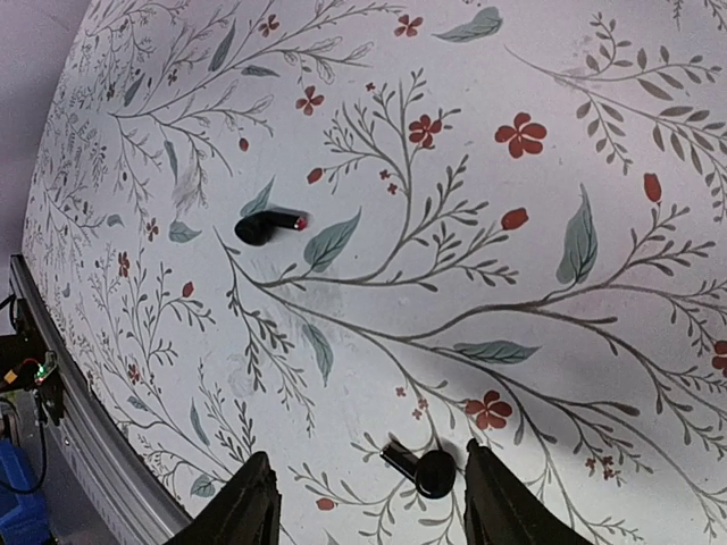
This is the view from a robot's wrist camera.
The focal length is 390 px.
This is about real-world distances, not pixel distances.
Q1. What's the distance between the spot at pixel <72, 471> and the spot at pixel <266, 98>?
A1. 18.6 inches

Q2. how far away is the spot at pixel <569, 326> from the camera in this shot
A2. 4.5 inches

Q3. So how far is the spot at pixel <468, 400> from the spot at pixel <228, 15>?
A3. 9.5 inches

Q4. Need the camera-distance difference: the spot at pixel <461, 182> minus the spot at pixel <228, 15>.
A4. -2.4 inches

